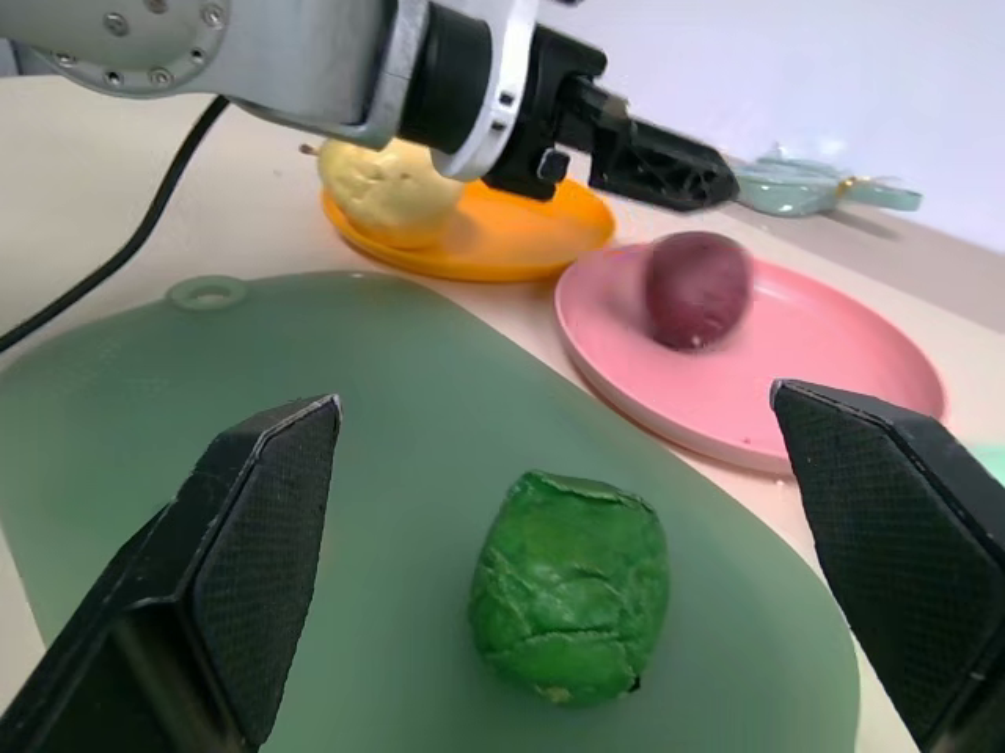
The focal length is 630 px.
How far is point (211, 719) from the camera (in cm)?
6.2
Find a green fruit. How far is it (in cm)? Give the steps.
Location: (567, 584)
Edges: (534, 691), (609, 484)
Size in the image = sqrt((609 - 534)**2 + (691 - 484)**2) = 220 px
Real size ~ 5.7 cm
Depth = focal length * real size / size in the image = 630 * 5.7 / 220 = 16.3 cm
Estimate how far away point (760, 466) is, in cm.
25.4
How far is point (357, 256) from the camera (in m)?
0.376
